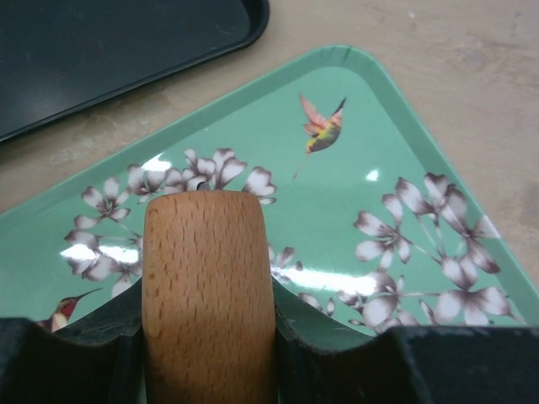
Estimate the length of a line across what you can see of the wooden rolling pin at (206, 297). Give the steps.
Real size: about 2.9 cm
Opposite edges: (142, 299), (272, 296)
Size in the image = sqrt((272 - 142)^2 + (299 - 296)^2) = 130 px
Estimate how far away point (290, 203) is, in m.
0.301
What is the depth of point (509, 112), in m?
0.307
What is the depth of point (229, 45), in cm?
30.7
